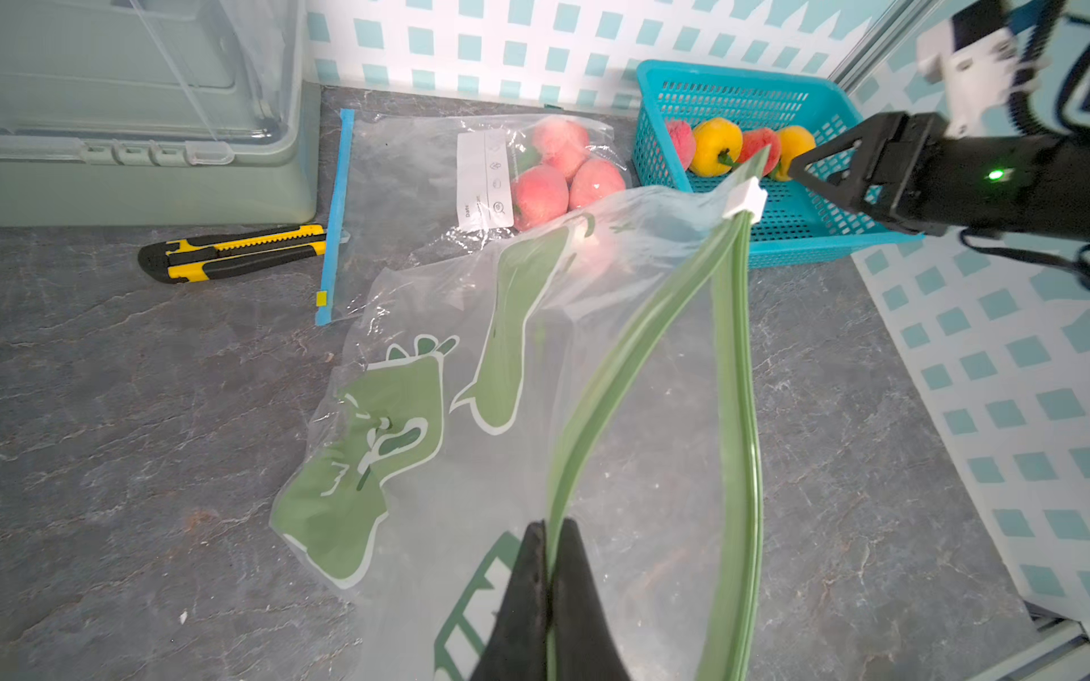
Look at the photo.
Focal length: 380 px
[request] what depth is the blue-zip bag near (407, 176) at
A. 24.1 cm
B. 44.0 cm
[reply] B. 44.0 cm
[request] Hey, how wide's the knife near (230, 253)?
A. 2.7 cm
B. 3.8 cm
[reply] B. 3.8 cm
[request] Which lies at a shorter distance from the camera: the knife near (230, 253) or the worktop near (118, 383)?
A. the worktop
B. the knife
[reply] A. the worktop
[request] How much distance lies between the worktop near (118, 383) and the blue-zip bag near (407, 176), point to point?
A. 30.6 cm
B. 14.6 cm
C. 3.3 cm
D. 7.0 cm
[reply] A. 30.6 cm
